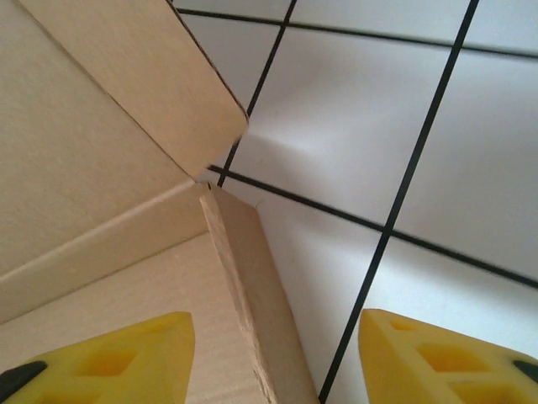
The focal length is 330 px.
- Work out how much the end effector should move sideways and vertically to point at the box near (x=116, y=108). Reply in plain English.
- 52 mm to the left and 52 mm up, roughly.
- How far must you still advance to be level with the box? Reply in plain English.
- 43 mm forward.
